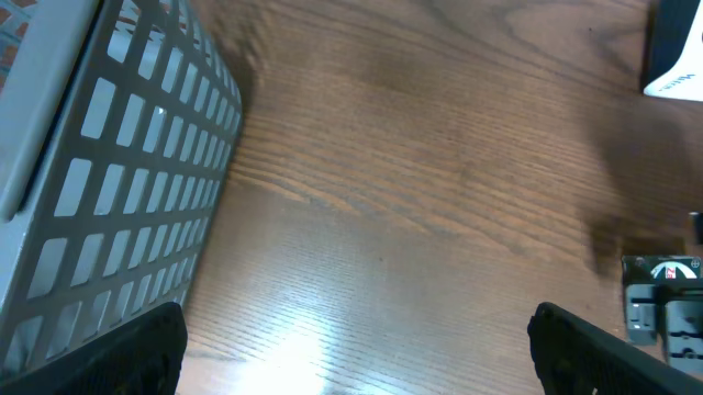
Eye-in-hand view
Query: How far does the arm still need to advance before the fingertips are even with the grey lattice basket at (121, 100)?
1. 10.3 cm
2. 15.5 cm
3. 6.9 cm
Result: 1.
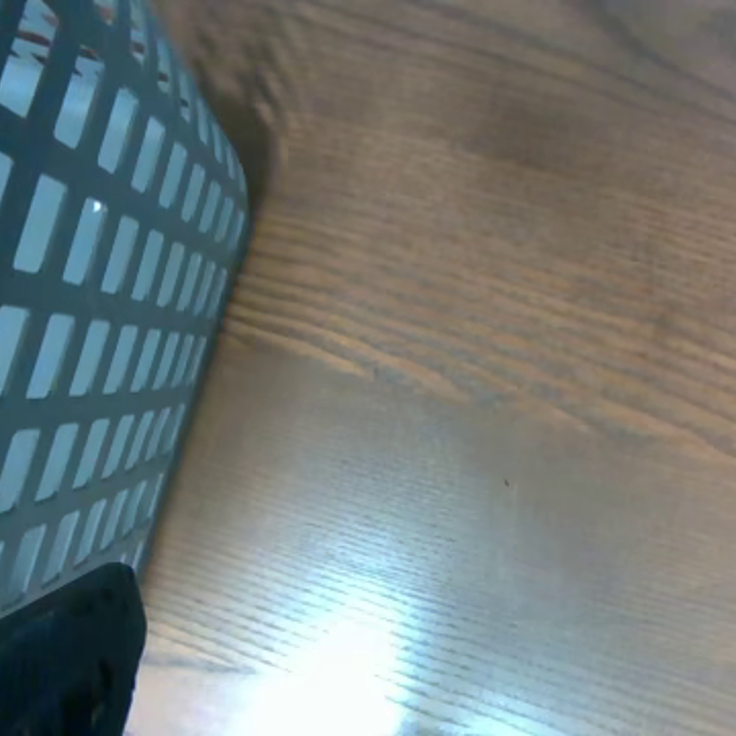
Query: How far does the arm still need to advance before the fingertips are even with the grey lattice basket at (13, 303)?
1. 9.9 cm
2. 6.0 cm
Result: 1.
